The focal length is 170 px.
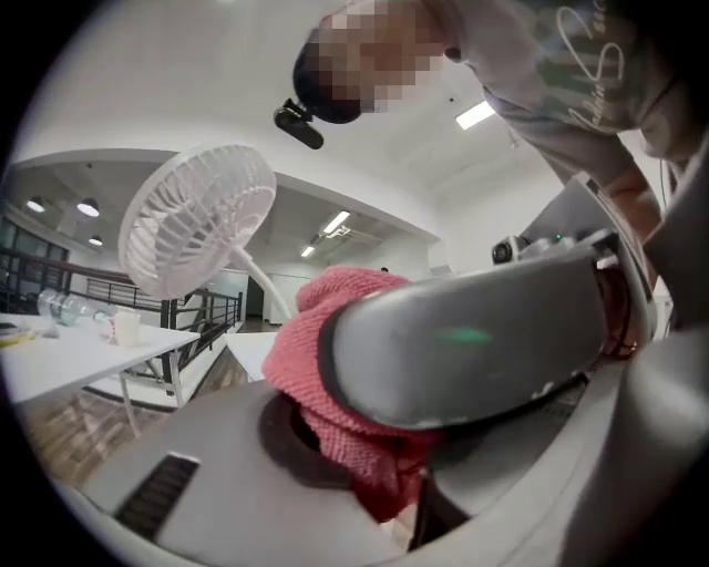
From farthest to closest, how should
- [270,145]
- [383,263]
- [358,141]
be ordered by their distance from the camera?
[383,263] → [358,141] → [270,145]

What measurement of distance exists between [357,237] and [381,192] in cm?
234.4

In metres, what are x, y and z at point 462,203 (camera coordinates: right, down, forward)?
(1.699, -1.326, 2.664)

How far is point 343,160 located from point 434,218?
183.2 centimetres

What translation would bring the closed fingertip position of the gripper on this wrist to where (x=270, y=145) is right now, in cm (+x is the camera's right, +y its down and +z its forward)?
(-102.4, -140.5, 120.2)

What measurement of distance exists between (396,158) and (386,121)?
25.25 inches

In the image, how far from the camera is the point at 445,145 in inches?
80.46

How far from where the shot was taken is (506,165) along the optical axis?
79.70 inches

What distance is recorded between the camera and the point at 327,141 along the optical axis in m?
1.720

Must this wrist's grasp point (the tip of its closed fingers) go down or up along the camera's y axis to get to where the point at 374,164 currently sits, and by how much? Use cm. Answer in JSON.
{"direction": "up", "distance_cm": 166.0}

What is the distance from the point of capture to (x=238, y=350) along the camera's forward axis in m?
0.404

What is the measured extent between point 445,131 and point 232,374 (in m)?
4.212

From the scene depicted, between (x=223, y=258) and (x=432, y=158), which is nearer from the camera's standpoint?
(x=223, y=258)

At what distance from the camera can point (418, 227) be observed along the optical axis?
2457 mm

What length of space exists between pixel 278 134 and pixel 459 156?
264.5 cm

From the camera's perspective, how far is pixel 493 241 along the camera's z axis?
7.233 feet

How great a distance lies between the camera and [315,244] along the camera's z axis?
4.859m

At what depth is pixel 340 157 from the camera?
1.804m

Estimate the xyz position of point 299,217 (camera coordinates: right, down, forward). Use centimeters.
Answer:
(-196.9, -166.2, 438.5)

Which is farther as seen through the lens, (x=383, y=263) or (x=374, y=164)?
(x=383, y=263)

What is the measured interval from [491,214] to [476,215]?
9.84 inches

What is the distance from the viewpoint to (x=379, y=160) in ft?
7.212

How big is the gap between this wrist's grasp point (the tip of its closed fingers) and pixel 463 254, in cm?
299.2

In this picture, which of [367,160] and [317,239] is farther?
[317,239]

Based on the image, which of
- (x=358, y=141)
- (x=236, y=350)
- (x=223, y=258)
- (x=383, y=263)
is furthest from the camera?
(x=383, y=263)

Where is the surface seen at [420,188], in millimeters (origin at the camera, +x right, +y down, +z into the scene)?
(913, -1554, 2703)

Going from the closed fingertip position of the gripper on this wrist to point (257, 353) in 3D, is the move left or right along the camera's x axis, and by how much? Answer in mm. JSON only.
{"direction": "left", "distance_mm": 333}
